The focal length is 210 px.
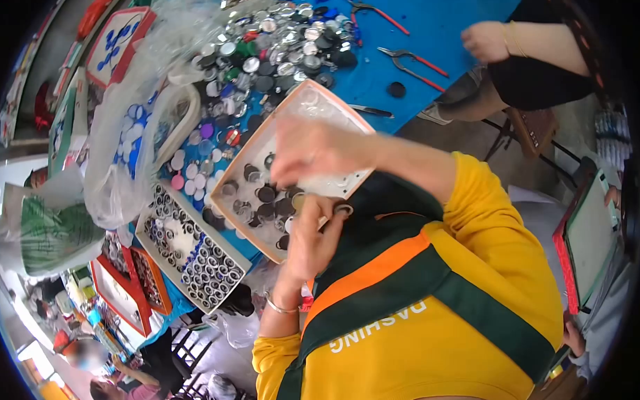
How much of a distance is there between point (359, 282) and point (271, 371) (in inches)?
7.61

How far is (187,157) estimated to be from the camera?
392 millimetres

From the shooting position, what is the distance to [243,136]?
14.93 inches

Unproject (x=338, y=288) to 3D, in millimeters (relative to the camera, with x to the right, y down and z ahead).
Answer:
(26, 120, 272)

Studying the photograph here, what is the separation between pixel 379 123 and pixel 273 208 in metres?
0.250

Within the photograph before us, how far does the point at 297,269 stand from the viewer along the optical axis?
265 millimetres

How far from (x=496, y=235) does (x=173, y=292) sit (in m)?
0.709

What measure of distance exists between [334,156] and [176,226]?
411 mm

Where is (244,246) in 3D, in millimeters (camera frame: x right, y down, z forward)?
(-156, 95, 418)

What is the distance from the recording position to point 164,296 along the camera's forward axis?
436 mm

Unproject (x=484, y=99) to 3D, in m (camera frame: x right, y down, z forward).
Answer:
(0.538, -0.329, 0.484)

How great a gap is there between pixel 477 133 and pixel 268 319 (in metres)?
1.164

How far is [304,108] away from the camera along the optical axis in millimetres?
363

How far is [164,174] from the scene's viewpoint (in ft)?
1.302

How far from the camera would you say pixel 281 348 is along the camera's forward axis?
28.2 centimetres

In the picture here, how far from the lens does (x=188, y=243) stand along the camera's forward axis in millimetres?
415

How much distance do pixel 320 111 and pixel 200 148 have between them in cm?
25.3

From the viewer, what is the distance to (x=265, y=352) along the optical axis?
27.7 cm
